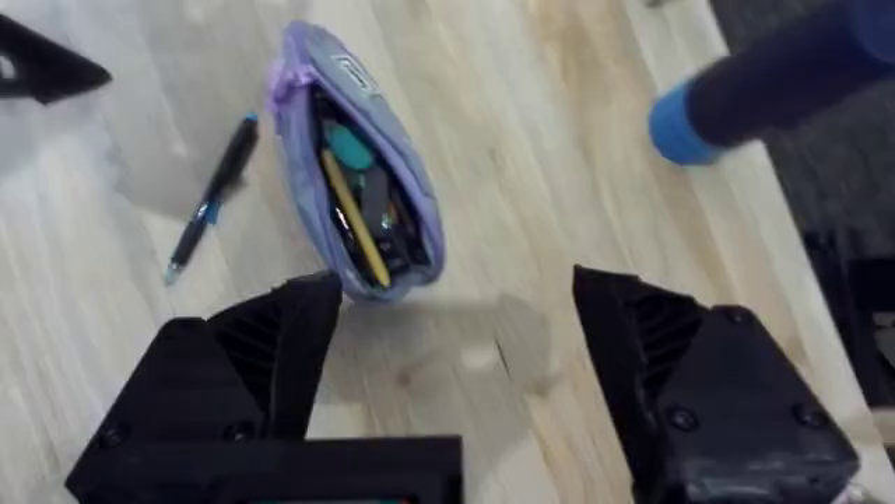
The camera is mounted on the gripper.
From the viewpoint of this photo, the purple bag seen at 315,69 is 33.9 cm away.
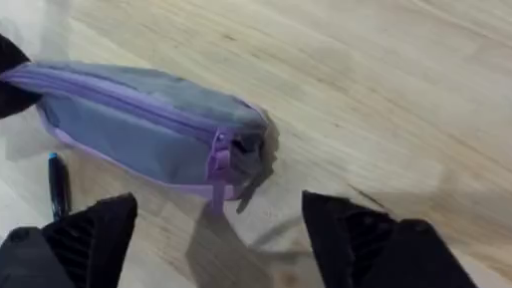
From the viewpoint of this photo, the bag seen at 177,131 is 21.9 cm away.
